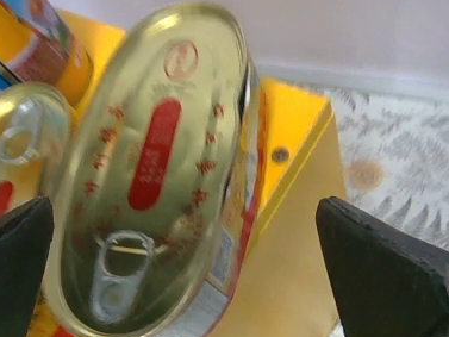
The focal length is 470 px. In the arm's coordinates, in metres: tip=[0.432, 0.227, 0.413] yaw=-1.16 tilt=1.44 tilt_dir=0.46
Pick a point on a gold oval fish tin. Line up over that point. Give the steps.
Gold oval fish tin: at (154, 180)
Spot straight below the gripper: (202, 226)
Error right in the picture ≈ -0.019 m
Error up in the picture ≈ 0.021 m
Picture right, in the arm's axes = (cos(yaw), sin(yaw)) = (cos(-1.16), sin(-1.16)) = (0.399, -0.917)
Picture up, in the arm's axes = (-sin(yaw), cos(yaw)) = (0.917, 0.399)
Move = error right × picture right + error up × picture up = -0.019 × (0.399, -0.917) + 0.021 × (0.917, 0.399) = (0.012, 0.026) m
New position = tip + move = (0.432, 0.227) + (0.012, 0.026) = (0.444, 0.253) m
Distance to move = √(0.012² + 0.026²) = 0.029 m
Lined up already (within 0.02 m)? 0.029 ≥ 0.02, so no
